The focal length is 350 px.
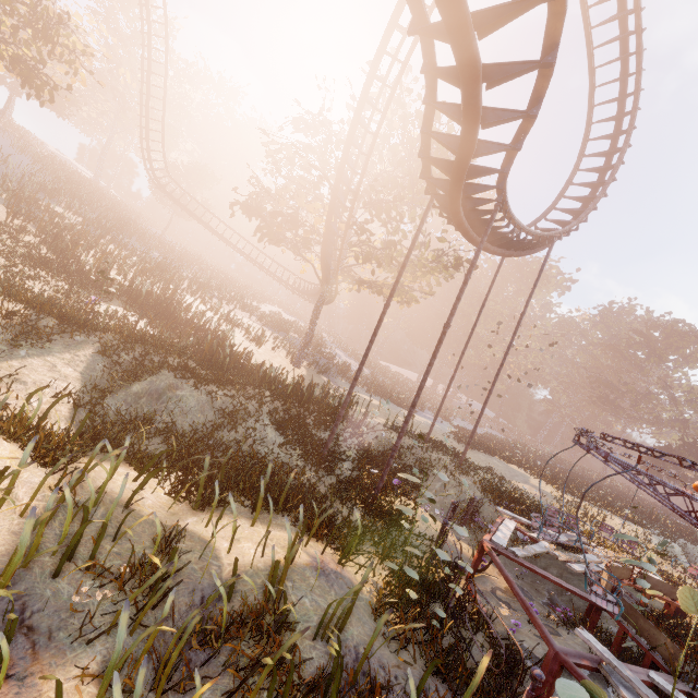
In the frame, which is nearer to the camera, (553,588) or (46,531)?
(46,531)

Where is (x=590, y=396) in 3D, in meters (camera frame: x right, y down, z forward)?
(36.90, 7.25, 53.31)

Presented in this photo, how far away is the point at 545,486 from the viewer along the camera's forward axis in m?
22.6

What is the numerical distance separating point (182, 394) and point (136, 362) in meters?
1.68

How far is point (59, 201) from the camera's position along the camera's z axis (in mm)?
23875

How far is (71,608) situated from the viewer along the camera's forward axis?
3676mm

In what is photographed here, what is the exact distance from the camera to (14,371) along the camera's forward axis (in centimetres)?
762

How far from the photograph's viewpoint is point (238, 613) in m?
4.52

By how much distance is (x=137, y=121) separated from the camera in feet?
158

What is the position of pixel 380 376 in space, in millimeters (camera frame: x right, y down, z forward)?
(4130, 3696, 46375)

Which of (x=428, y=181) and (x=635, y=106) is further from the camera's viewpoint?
(x=635, y=106)

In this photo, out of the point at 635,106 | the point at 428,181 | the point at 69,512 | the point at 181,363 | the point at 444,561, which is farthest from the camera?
the point at 635,106

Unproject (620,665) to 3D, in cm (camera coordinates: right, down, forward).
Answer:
(385, 450, 495)

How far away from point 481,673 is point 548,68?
8.84m

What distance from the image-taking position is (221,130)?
6450 centimetres

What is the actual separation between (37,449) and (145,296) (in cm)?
1524

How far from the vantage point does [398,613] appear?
6203 millimetres

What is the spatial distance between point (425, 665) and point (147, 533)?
464 cm

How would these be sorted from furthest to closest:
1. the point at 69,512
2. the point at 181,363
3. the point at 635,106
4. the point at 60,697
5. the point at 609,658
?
the point at 635,106
the point at 181,363
the point at 609,658
the point at 69,512
the point at 60,697

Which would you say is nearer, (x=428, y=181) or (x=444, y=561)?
(x=444, y=561)

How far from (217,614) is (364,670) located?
2061 mm

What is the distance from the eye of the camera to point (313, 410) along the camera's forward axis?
1340cm

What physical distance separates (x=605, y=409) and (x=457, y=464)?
52707 mm
